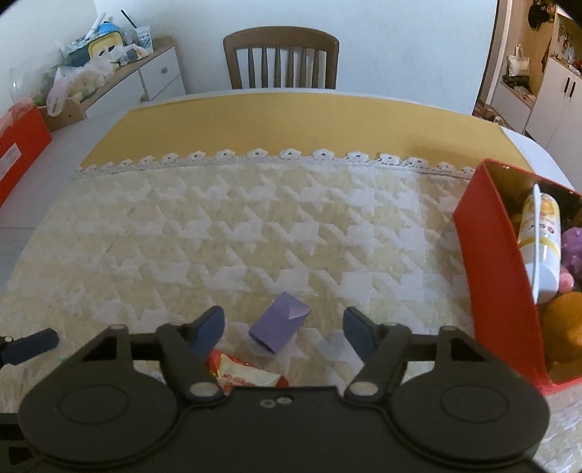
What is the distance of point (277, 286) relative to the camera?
18.8 centimetres

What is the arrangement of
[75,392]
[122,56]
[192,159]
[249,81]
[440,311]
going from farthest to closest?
[249,81] → [122,56] → [192,159] → [440,311] → [75,392]

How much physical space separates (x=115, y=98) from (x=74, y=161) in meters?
0.366

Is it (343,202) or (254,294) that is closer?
(254,294)

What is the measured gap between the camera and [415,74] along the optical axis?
840 mm

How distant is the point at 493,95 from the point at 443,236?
3.028 metres

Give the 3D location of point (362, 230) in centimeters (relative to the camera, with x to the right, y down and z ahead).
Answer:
(6.3, -1.5, 21.2)

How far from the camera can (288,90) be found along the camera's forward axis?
383mm

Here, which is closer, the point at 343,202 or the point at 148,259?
the point at 148,259

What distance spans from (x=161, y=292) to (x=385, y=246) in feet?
0.577

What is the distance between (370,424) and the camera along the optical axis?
45mm

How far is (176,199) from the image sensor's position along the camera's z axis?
24.5 centimetres

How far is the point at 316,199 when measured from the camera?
0.234 m

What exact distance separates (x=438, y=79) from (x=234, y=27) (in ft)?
2.766

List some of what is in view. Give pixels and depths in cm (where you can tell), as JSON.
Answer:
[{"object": "yellow-labelled bottle", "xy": [540, 237]}, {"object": "red open box", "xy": [495, 262], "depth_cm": 14.3}, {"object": "flat lilac rectangular block", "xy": [279, 323], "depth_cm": 16.1}]

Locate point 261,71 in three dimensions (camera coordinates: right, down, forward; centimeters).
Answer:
(-9.0, -69.0, 88.8)

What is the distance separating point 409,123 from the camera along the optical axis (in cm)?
31.2

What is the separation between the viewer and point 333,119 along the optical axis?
314mm
